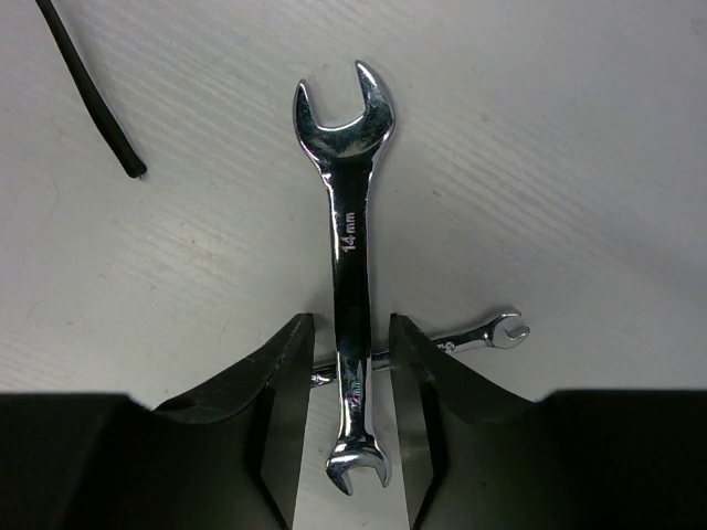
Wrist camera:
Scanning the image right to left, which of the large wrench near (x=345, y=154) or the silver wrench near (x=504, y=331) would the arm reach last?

the large wrench

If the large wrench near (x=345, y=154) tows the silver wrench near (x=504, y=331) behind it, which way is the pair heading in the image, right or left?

left

